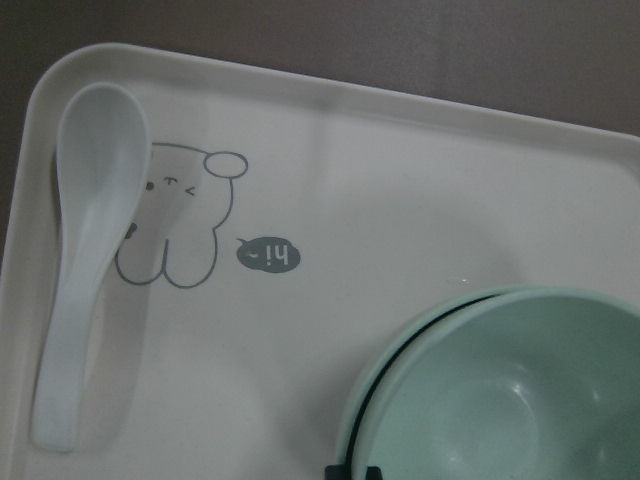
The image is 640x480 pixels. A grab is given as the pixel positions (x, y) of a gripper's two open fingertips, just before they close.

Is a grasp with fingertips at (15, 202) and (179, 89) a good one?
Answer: Yes

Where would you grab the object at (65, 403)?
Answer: [[39, 263], [150, 270]]

